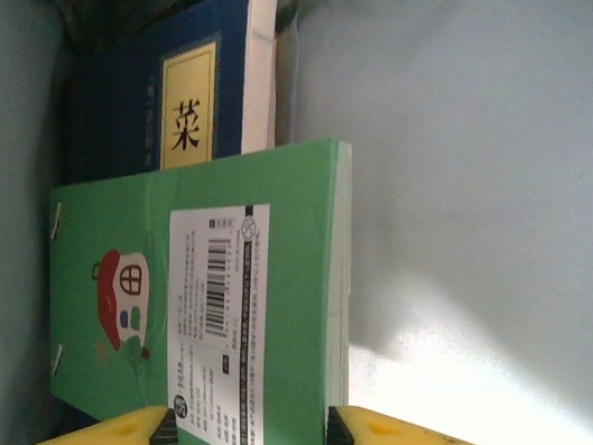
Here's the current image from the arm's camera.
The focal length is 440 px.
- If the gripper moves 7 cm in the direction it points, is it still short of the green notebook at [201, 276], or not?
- no
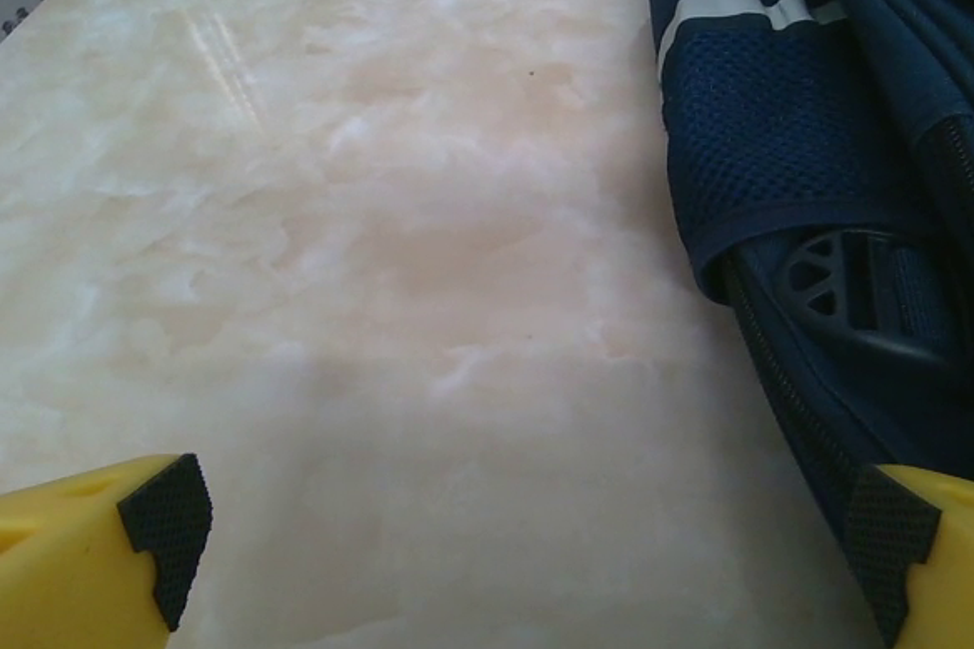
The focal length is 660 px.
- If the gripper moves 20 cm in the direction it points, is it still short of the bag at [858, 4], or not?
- no
